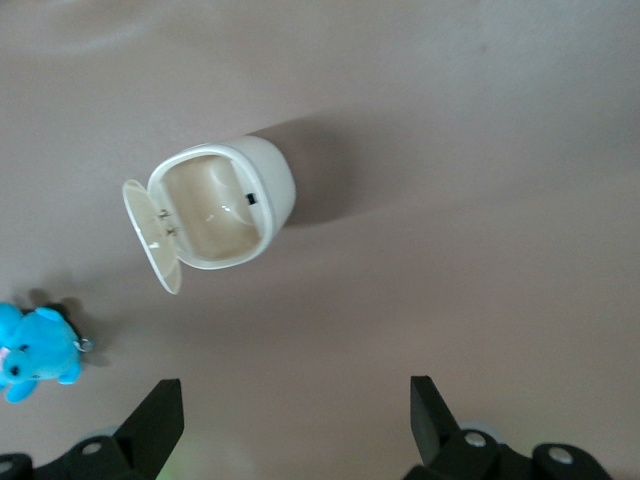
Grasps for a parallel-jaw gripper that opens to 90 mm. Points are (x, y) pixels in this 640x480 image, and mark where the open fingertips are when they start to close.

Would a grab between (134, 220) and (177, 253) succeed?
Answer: No

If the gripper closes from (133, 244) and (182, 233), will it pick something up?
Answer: Yes

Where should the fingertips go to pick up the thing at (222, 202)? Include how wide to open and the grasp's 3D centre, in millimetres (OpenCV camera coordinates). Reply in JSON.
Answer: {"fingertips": [[175, 298], [201, 271]], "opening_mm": 47, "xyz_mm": [-135, 44, 382]}

